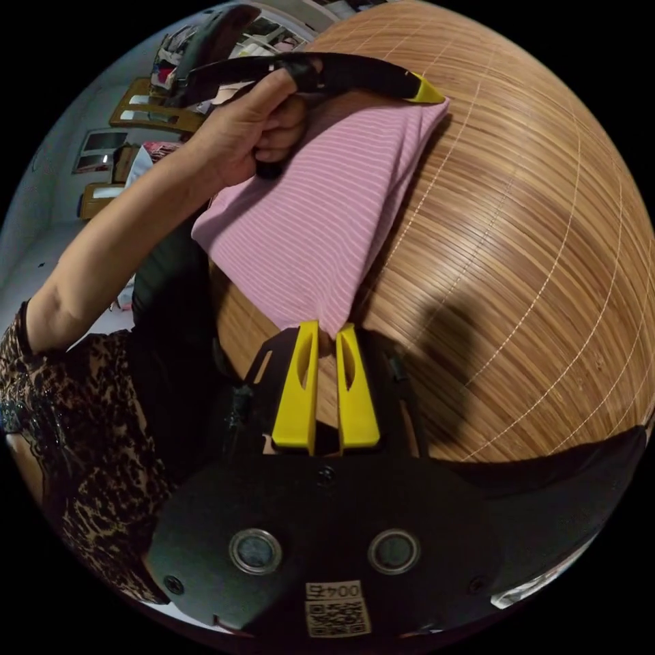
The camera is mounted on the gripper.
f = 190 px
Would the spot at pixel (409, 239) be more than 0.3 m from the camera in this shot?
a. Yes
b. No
b
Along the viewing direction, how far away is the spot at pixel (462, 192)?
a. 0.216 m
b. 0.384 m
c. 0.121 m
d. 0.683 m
c
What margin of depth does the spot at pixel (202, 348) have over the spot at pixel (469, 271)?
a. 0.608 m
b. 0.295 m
b
